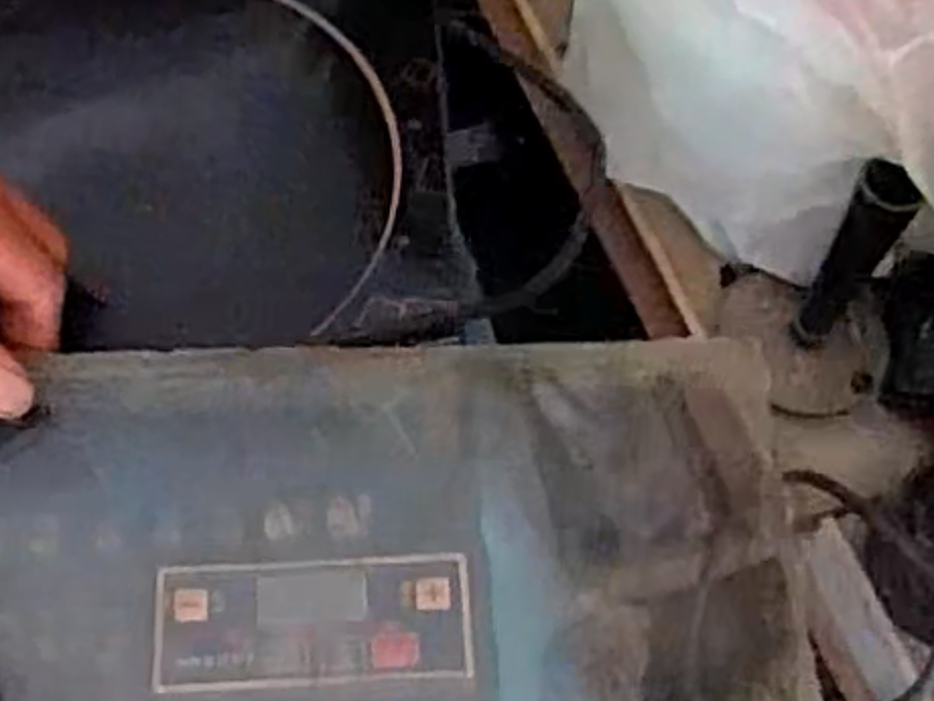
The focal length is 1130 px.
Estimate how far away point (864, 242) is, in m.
0.49
